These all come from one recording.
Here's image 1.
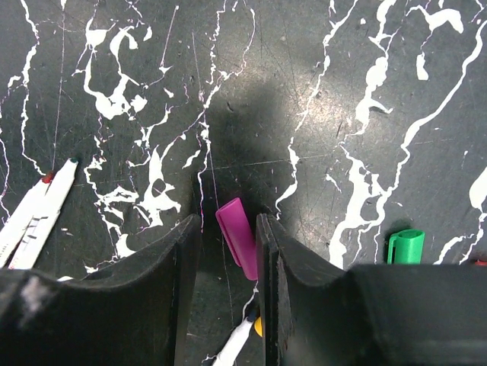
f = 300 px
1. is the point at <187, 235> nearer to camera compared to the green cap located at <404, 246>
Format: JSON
{"value": true}
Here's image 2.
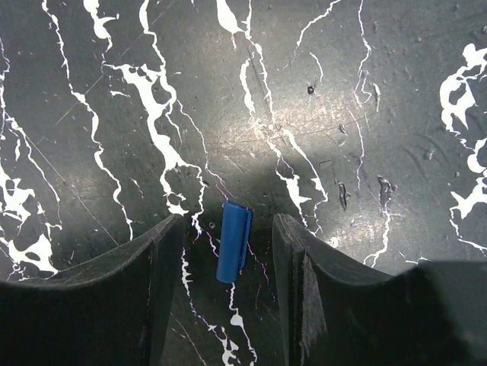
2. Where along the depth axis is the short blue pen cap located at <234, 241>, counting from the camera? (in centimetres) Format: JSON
{"value_cm": 15.4}
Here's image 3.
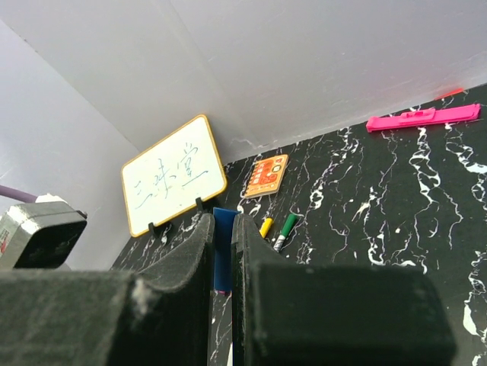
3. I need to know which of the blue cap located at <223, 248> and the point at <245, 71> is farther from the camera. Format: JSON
{"value": "point at <245, 71>"}
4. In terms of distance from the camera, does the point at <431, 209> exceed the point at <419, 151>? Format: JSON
{"value": false}
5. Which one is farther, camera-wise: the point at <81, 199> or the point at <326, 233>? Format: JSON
{"value": "point at <81, 199>"}
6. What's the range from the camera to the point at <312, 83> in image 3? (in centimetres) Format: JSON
{"value_cm": 57.0}
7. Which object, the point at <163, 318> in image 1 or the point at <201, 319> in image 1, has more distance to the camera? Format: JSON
{"value": "point at <201, 319> in image 1"}
